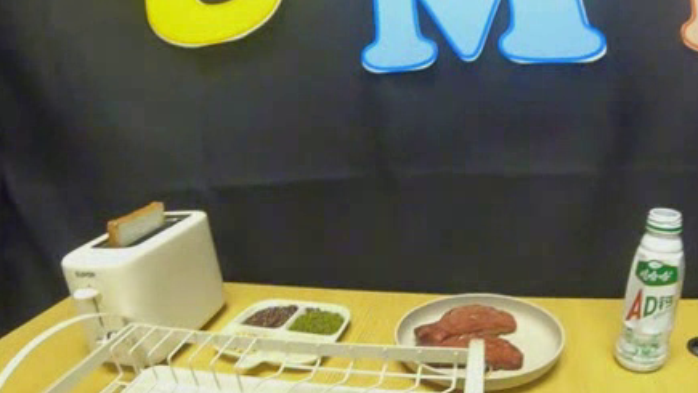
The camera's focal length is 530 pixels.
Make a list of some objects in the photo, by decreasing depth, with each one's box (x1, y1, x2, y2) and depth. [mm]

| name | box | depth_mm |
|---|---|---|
| white toaster | [61, 210, 226, 329] | 631 |
| red meat piece | [414, 303, 517, 345] | 629 |
| white bowl | [396, 294, 565, 391] | 591 |
| white bottle | [615, 209, 685, 372] | 454 |

